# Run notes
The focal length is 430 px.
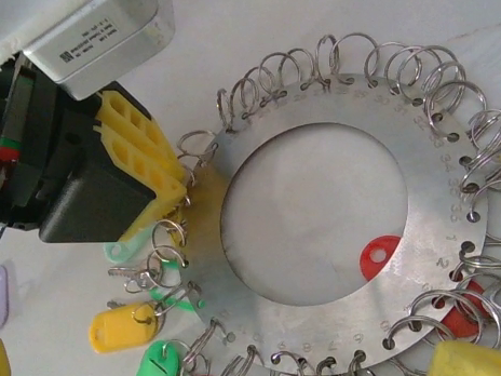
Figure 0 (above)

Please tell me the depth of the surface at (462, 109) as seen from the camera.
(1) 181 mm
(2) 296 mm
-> 1
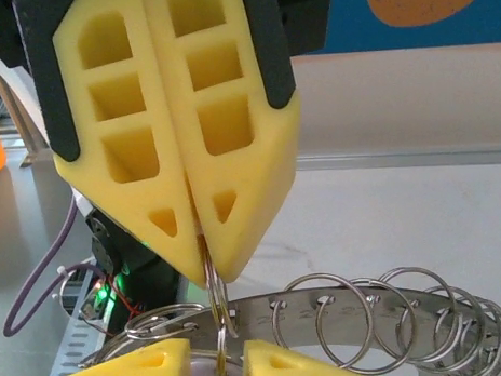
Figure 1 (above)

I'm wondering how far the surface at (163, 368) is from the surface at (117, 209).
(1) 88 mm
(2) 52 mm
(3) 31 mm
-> 3
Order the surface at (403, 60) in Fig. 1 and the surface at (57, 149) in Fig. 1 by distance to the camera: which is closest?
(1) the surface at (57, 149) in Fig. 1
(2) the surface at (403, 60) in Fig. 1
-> 1
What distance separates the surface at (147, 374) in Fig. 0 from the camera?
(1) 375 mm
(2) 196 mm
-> 2
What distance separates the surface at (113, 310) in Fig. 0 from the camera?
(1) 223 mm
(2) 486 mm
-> 1
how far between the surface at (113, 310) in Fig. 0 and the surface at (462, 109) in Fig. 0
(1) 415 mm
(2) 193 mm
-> 2
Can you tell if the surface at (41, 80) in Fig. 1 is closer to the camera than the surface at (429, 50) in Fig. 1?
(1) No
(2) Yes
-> 2
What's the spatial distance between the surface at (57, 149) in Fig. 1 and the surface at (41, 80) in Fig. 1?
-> 14 mm
